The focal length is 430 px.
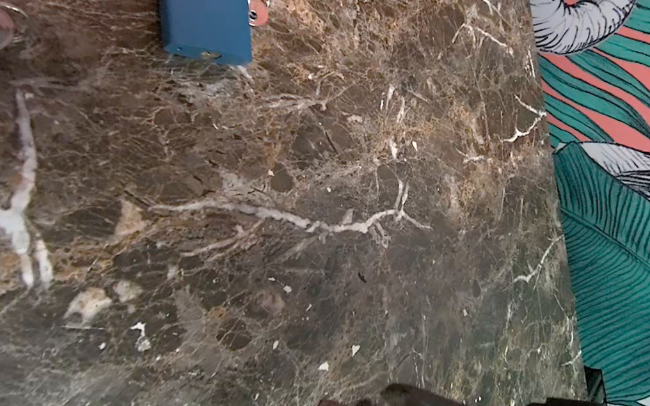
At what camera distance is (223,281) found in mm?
239

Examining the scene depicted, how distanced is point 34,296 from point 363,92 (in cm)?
22.3

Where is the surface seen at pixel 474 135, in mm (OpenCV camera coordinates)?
(162, -69, 443)

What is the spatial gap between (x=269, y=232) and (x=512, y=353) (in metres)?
0.339

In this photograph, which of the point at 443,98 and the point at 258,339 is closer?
the point at 258,339

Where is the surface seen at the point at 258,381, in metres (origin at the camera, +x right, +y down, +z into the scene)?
(-0.034, 0.089, 0.249)

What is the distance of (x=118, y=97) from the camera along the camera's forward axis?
212mm

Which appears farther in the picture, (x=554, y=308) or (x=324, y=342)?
(x=554, y=308)

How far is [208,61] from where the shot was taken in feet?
0.795

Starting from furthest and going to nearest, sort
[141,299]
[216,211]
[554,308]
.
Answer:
[554,308] > [216,211] > [141,299]

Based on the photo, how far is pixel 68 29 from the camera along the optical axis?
20.0cm

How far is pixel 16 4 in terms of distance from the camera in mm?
189

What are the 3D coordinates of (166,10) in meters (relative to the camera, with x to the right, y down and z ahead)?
(-0.073, -0.086, 0.217)

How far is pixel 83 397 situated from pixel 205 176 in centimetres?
10.1

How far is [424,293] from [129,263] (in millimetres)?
227

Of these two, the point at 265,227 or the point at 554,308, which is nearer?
the point at 265,227

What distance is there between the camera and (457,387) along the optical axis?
381 mm

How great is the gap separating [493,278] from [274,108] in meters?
0.302

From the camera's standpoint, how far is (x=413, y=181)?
1.174 feet

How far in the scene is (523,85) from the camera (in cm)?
54.7

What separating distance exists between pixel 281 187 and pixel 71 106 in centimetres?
10.9

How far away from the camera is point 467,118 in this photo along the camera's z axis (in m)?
0.434

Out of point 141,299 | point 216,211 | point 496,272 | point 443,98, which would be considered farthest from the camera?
point 496,272
